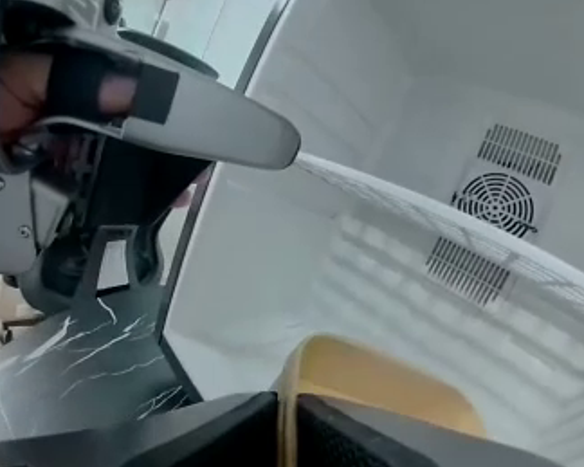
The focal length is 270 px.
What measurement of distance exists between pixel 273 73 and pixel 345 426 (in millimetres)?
256

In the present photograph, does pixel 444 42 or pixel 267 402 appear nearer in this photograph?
pixel 267 402

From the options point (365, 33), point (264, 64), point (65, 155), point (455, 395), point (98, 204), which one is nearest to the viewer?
point (65, 155)

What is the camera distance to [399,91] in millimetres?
336

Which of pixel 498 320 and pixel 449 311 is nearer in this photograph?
pixel 498 320

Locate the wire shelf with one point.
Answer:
(503, 256)

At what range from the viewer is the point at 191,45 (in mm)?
1646

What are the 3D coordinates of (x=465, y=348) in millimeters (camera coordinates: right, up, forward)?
(196, -124, 257)

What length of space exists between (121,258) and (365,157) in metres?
0.721

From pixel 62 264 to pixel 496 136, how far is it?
993 mm

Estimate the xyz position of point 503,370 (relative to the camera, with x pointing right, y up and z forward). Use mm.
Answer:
(229, -140, 226)

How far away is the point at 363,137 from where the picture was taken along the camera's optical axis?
33.5 centimetres

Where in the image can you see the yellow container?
(384,388)

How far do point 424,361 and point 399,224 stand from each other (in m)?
0.171

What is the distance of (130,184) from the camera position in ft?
0.451

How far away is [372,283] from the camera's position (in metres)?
0.343

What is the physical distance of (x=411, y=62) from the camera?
0.305 metres

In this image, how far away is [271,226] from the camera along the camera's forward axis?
300 millimetres

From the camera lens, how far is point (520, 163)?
24.7 cm
